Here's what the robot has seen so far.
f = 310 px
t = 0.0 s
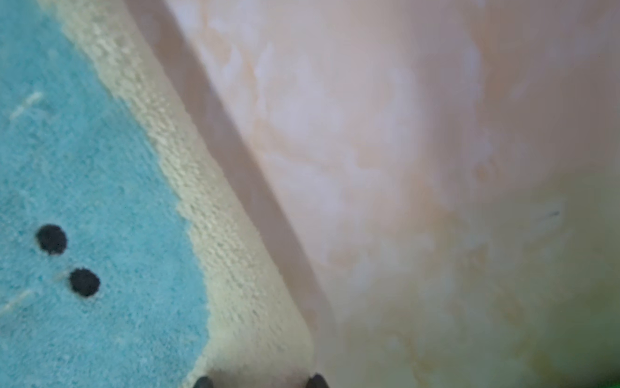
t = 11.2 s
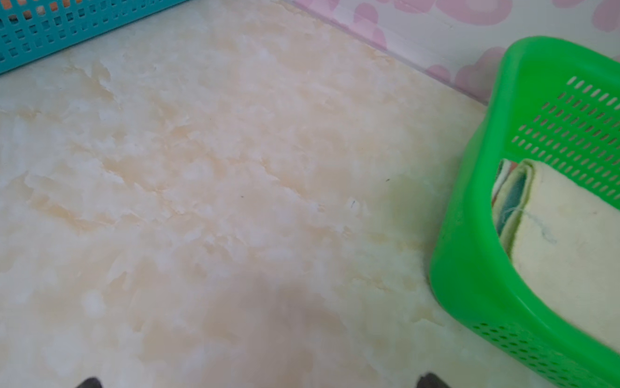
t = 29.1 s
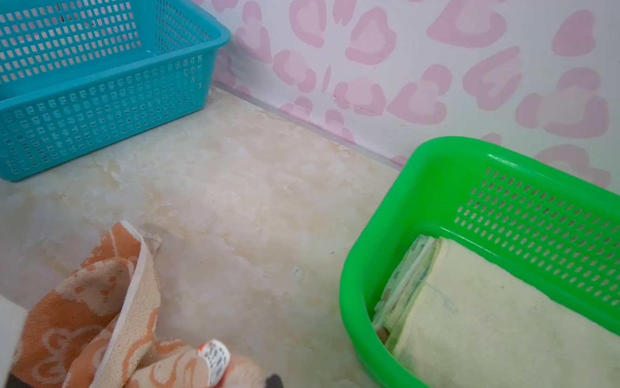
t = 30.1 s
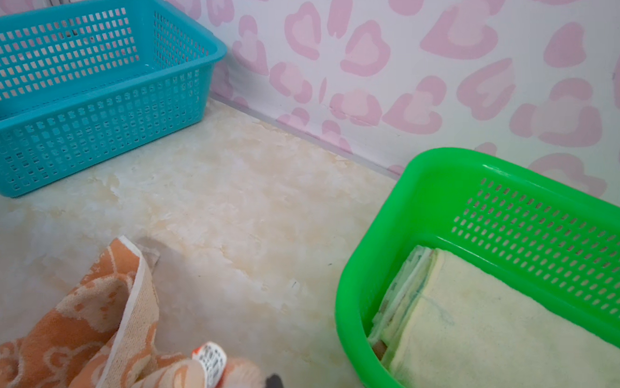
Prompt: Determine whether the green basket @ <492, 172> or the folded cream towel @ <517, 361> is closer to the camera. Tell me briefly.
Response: It looks like the folded cream towel is nearer.

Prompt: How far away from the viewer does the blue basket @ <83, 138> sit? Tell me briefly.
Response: Maybe 339 mm.

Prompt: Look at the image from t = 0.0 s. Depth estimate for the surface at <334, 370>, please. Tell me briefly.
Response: 117 mm, roughly.

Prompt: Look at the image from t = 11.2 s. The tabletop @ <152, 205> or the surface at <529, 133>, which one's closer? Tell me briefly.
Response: That's the tabletop @ <152, 205>.

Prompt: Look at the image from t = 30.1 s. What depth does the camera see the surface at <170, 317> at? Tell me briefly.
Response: Around 278 mm.

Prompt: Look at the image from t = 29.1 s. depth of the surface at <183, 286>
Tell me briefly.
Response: Looks like 290 mm.

